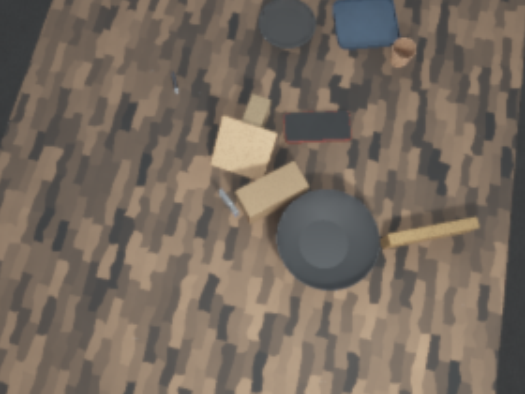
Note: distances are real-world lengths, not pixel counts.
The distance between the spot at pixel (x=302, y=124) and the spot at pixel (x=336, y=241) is 10.5 inches.
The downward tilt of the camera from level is 74 deg.
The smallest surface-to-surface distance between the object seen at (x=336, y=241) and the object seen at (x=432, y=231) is 0.7 inches.
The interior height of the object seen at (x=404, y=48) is 1.7 inches.
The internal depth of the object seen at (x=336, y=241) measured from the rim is 2.3 inches.
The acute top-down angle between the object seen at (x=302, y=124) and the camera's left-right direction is 3 deg.
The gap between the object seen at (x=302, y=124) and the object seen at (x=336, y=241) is 5.3 inches.
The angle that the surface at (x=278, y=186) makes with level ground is 1 deg.
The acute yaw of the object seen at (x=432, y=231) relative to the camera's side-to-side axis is 12 deg.
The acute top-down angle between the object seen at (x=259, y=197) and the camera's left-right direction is 29 deg.
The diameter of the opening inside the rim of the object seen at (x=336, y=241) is 7.9 inches.
